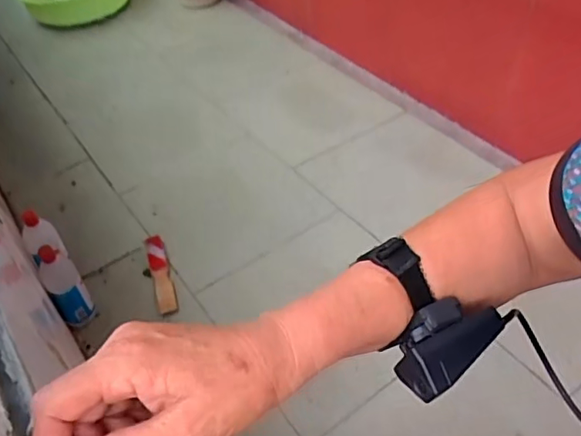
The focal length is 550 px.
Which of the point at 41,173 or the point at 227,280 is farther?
the point at 41,173

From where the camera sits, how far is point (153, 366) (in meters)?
0.265

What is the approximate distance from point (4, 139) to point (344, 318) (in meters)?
1.493

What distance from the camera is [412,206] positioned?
1420 millimetres

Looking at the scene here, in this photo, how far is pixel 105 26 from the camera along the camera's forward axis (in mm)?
2052

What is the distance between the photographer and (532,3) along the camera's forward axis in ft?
3.679

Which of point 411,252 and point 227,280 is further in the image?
point 227,280

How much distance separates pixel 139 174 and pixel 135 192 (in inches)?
2.37

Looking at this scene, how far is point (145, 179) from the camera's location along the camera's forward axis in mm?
1422

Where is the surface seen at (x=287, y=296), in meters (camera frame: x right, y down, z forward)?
(-0.007, 0.168, 1.177)

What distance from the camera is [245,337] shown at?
0.964 ft

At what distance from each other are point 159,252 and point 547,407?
0.826 meters

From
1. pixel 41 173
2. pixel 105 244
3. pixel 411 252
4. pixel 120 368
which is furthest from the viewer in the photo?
pixel 41 173

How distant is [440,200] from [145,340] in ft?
4.130

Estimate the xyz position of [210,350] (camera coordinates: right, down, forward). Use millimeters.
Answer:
(-41, 67, 278)

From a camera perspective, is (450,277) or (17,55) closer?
(450,277)

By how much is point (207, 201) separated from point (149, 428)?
3.645 ft

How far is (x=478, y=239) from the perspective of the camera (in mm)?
361

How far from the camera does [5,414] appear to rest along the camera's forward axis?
349 mm

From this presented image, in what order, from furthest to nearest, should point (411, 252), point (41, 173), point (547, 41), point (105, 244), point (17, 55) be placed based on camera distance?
point (17, 55) > point (41, 173) > point (105, 244) > point (547, 41) > point (411, 252)

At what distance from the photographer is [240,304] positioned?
1.155 metres

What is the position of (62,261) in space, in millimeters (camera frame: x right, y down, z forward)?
(-437, 83, 1049)

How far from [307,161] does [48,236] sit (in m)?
0.634
